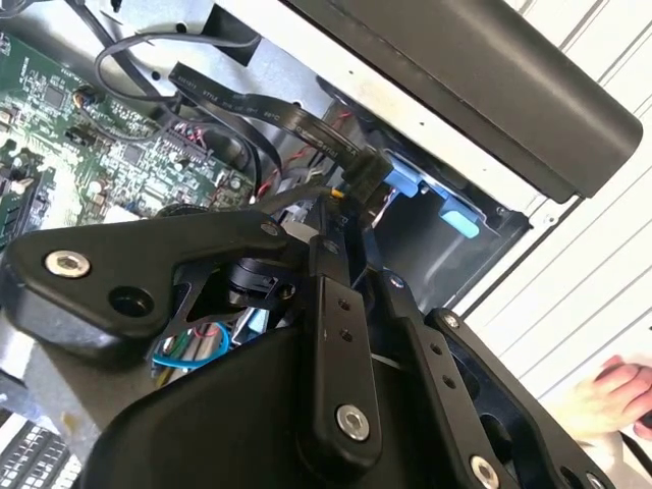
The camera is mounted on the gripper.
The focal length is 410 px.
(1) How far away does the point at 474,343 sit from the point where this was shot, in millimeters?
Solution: 112
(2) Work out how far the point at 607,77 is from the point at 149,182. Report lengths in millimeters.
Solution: 332
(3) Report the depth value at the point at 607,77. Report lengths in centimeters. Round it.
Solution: 27
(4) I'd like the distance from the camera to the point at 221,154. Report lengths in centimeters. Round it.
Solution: 29
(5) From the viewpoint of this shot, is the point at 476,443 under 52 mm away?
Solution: Nope
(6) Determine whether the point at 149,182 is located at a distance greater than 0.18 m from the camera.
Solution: Yep
